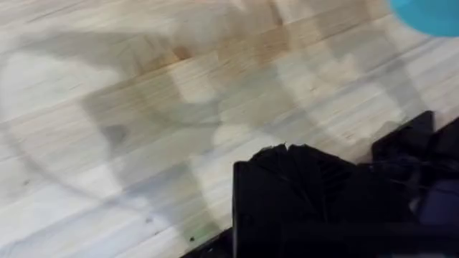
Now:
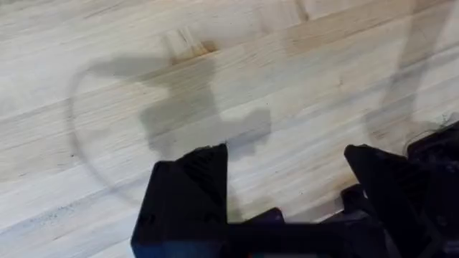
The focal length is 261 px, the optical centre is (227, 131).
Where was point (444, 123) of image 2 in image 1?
[401, 122]
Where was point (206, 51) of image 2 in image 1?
[178, 58]
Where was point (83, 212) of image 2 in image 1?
[43, 247]
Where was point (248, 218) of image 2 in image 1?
[227, 229]
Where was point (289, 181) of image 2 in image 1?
hidden
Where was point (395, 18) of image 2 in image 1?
[362, 22]
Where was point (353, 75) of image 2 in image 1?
[325, 79]
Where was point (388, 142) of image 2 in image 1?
[355, 142]
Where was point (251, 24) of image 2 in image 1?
[225, 29]
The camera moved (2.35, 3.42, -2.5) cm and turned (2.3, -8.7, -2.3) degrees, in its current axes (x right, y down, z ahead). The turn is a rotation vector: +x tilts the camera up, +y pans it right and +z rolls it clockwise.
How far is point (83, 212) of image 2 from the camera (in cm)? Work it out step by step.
In image 1: (43, 247)
Lens distortion: small
Without the rotation = (43, 247) rotated by (-2.3, 8.7, 2.3) degrees = (90, 242)
Shift in y = 242 - 212 = 30 px
Pixels from centre = 242 - 131 = 111 px
Depth = (focal length * move down - pixels from centre * move ahead) / shift = (261 * 3.42 - 111 * (-2.5)) / 30 = (892.62 - (-277.5)) / 30 = 1170.12 / 30 = 39.0 cm
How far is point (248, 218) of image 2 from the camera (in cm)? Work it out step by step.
In image 1: (227, 229)
Lens distortion: small
Without the rotation = (227, 229) rotated by (-2.3, 8.7, 2.3) degrees = (263, 243)
Shift in y = 243 - 218 = 25 px
Pixels from centre = 243 - 131 = 112 px
Depth = (focal length * move down - pixels from centre * move ahead) / shift = (261 * 3.42 - 112 * (-2.5)) / 25 = (892.62 - (-280)) / 25 = 1172.62 / 25 = 46.9 cm
